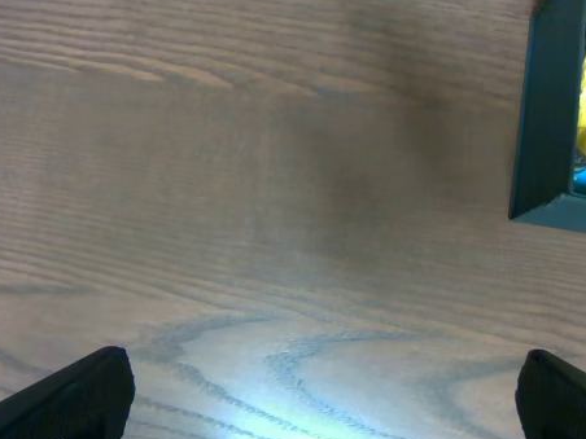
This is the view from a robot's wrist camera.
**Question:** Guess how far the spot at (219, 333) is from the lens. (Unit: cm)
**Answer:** 31.7 cm

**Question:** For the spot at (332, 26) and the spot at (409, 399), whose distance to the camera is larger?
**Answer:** the spot at (332, 26)

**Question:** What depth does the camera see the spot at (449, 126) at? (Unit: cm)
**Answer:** 33.0 cm

